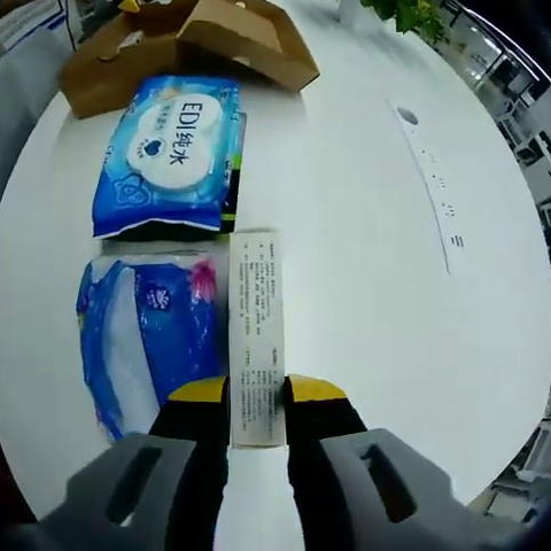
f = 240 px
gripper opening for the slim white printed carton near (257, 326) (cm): 2.8
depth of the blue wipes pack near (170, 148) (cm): 16.5
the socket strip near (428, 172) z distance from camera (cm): 24.1
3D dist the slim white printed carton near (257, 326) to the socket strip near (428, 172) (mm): 301
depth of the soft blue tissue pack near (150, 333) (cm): 11.4
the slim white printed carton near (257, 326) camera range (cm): 12.4
